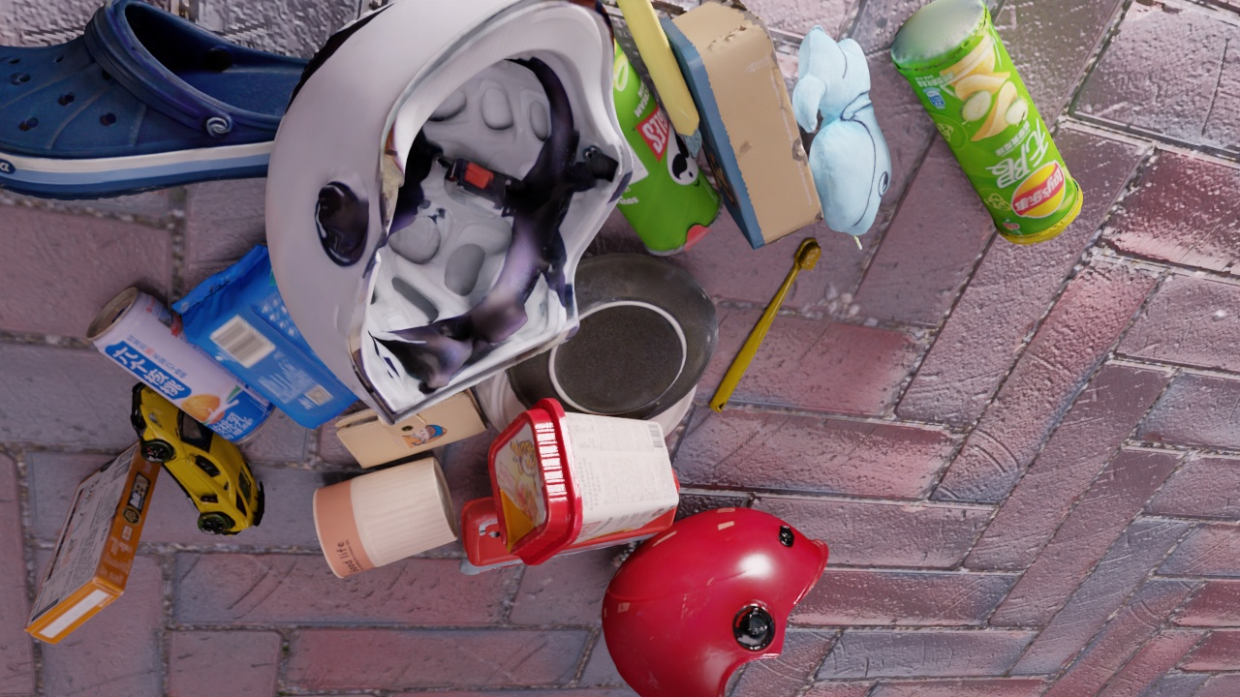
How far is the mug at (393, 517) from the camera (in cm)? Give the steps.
Opposite edges: (318, 537), (450, 496)
Real span ≈ 12.5 cm
Apparent span = √((450 − 318)² + (537 − 496)²) = 138 px
Focal length ≈ 890 px
Distance from the camera = focal length × real span ÷ apparent span = 890 × 12.5 ÷ 138 = 80.6 cm
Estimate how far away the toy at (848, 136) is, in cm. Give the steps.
Opposite edges: (808, 32), (860, 248)
Real span ≈ 16.7 cm
Apparent span = √((860 − 808)² + (248 − 32)²) = 222 px
Distance from the camera = focal length × real span ÷ apparent span = 890 × 16.7 ÷ 222 = 67.0 cm
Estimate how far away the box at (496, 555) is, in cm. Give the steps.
Opposite edges: (464, 550), (676, 507)
Real span ≈ 20.4 cm
Apparent span = √((676 − 464)² + (550 − 507)²) = 216 px
Distance from the camera = focal length × real span ÷ apparent span = 890 × 20.4 ÷ 216 = 84.1 cm
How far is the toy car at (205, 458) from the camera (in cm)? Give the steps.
Opposite edges: (137, 384), (249, 527)
Real span ≈ 14.6 cm
Apparent span = √((249 − 137)² + (527 − 384)²) = 182 px
Distance from the camera = focal length × real span ÷ apparent span = 890 × 14.6 ÷ 182 = 71.4 cm
